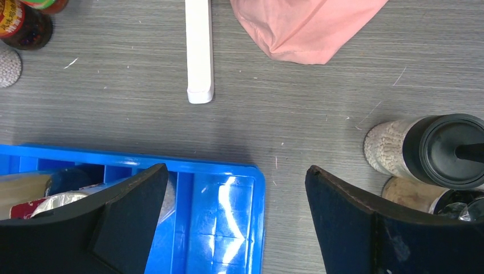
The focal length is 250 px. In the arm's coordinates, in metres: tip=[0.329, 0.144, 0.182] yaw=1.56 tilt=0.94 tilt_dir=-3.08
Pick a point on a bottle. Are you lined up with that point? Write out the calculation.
Bottle: at (25, 25)
Spot straight below the gripper: (244, 164)
Offset right in the picture: about -0.274 m
Offset up in the picture: about 0.170 m
Picture right, in the arm's axes = (cos(yaw), sin(yaw)) = (cos(1.56), sin(1.56)) = (0.011, 1.000)
Picture up, in the arm's axes = (-sin(yaw), cos(yaw)) = (-1.000, 0.011)
Move = offset right * picture right + offset up * picture up = -0.274 * (0.011, 1.000) + 0.170 * (-1.000, 0.011) = (-0.173, -0.272) m
Target = tip + move = (0.329, 0.144) + (-0.173, -0.272) = (0.156, -0.128) m
Length of the move = sqrt((-0.173)^2 + (-0.272)^2) = 0.322 m
Lined up (within 0.02 m)? 0.322 >= 0.02, so no
